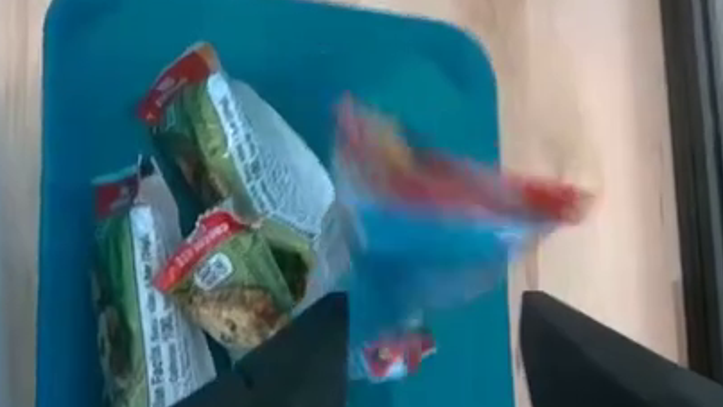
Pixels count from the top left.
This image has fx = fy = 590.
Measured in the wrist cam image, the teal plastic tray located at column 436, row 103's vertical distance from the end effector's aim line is 2 cm up.
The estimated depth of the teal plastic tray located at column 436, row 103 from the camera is 21 cm.
